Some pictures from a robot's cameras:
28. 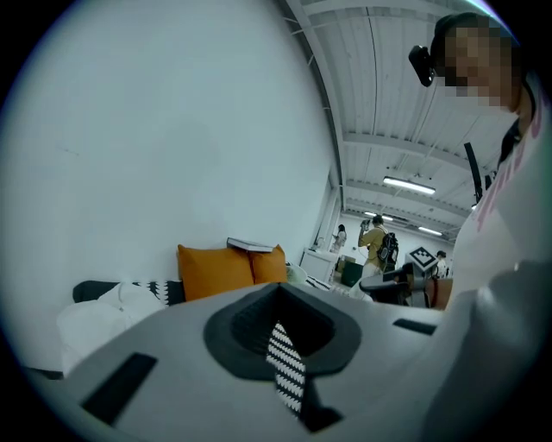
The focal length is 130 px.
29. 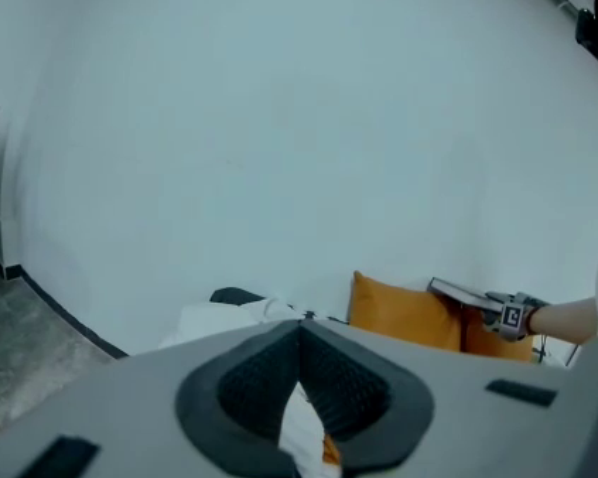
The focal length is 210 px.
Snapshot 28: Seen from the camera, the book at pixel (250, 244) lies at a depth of 62.5 centimeters.
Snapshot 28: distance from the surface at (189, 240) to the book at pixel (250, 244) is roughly 27.7 centimeters
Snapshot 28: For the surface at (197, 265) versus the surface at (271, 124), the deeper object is the surface at (271, 124).
